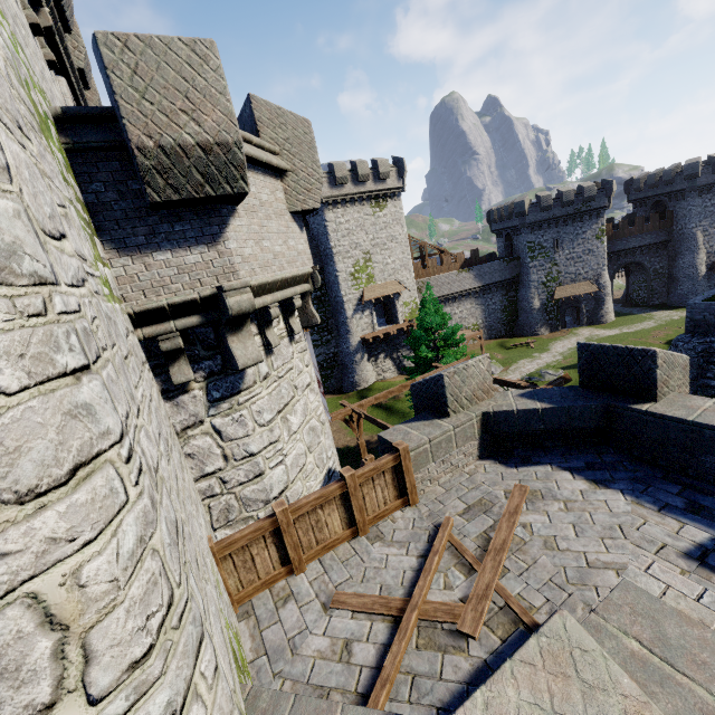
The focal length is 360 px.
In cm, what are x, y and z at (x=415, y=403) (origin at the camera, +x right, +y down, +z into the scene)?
(133, 107, 825)

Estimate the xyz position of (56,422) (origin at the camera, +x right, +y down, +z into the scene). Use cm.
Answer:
(-138, 30, 164)

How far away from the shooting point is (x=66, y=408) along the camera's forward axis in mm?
1718

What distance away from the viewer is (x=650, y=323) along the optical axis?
42719mm

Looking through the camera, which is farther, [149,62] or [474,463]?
[474,463]

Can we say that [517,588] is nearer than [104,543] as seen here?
No

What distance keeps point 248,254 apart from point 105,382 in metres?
4.34

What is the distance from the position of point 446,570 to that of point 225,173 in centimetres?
643

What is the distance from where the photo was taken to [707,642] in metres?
2.84

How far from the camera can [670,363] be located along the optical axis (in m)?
6.30

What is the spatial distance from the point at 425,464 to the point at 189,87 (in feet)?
22.3

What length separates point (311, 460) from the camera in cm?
835

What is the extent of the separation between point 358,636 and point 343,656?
0.89ft

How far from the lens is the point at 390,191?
37.9 m

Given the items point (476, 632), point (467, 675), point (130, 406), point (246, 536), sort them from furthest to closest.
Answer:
1. point (246, 536)
2. point (476, 632)
3. point (467, 675)
4. point (130, 406)

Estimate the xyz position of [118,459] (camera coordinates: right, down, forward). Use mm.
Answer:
(-1338, 574, 2006)

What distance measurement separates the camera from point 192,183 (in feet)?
15.8

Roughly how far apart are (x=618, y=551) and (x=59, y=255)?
22.5 ft

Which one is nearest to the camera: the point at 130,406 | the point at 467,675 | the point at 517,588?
the point at 130,406

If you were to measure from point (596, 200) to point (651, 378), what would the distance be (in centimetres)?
4743

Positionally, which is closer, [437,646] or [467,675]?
[467,675]

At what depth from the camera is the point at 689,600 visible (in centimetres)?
319

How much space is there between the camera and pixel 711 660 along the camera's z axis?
2730 mm
